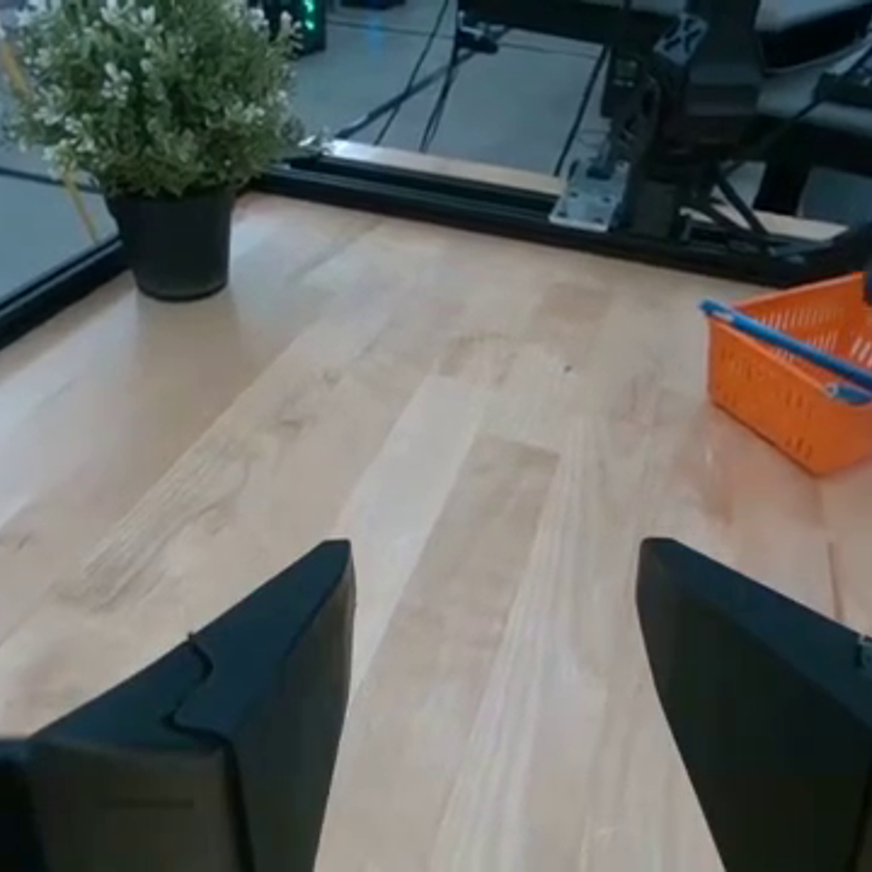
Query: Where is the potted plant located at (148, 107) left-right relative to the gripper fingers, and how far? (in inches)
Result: left 6.6
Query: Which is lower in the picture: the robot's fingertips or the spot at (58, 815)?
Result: the spot at (58, 815)
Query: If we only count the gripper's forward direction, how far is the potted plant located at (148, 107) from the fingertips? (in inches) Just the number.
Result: 14.6
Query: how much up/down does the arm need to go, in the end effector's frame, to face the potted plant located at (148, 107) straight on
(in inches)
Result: up 3.3
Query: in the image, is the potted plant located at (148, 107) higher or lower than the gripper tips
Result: higher
